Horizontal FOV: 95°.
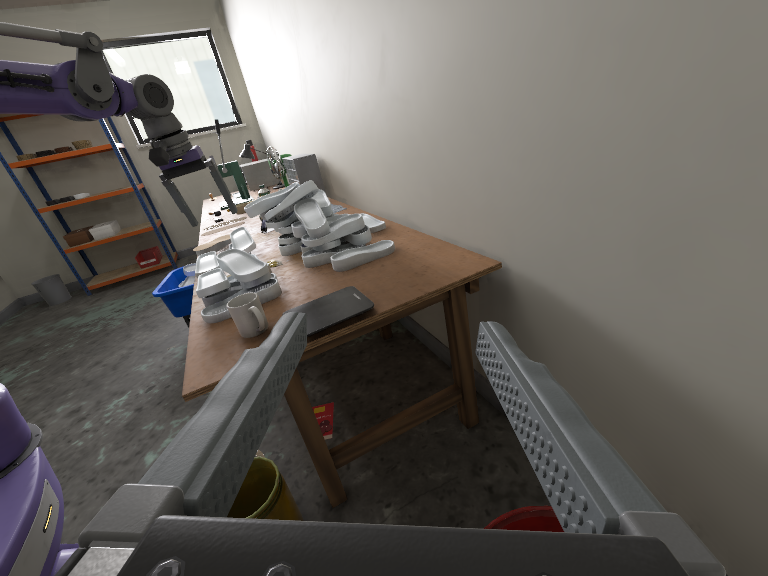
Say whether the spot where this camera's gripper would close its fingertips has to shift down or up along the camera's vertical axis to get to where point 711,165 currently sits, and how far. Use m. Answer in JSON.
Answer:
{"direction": "up", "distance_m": 0.207}

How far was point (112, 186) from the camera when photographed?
389.5 cm

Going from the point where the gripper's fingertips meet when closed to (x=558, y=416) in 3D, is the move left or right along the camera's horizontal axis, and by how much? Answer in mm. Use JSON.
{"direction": "right", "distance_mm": 45}

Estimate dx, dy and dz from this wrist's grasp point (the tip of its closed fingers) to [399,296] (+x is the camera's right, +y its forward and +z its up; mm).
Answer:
(38, 791, -2)

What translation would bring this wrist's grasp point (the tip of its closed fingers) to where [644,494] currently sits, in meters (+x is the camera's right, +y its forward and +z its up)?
(0.052, -0.092, -0.023)

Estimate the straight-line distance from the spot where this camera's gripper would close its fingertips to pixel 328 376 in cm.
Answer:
167.3

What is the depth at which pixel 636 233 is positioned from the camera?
26.18 inches

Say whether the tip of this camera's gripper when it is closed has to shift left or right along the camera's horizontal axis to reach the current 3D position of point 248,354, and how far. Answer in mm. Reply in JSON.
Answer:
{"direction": "left", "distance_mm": 52}

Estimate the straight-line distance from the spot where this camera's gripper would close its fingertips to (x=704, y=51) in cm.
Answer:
65.6

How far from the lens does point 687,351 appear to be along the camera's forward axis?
657 millimetres

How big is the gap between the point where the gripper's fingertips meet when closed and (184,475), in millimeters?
106

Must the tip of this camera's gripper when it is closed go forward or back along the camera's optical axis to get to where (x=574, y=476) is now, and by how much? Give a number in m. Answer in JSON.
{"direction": "back", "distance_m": 0.085}

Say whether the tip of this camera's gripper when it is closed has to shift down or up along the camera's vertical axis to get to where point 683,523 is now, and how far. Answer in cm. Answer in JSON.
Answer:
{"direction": "down", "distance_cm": 2.4}

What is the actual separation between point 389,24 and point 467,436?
1.445m

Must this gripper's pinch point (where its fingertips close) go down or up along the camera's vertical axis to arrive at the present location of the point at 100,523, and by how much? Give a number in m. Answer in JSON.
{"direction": "down", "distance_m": 0.019}

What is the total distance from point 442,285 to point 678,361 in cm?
52.3

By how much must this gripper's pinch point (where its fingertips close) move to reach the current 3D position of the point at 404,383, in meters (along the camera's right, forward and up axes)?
(0.090, 1.441, -0.418)

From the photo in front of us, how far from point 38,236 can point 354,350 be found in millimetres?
4115

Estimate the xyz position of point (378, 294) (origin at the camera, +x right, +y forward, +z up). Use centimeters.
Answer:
(-1.6, 99.3, -1.8)

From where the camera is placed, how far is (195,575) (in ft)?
0.155
